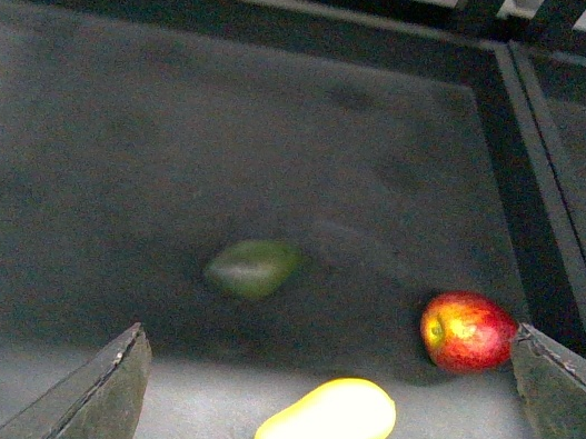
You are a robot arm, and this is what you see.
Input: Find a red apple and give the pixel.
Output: (x=467, y=332)
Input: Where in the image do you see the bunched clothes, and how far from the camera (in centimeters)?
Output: Not in this picture
